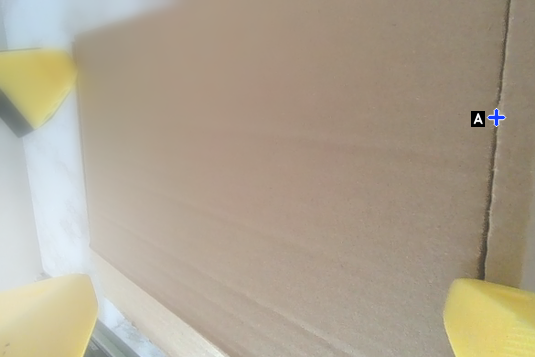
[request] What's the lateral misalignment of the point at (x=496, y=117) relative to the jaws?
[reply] Right: 0.053 m
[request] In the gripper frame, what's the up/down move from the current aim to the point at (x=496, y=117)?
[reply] Up: 0.044 m
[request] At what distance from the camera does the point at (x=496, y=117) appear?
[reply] 0.085 m
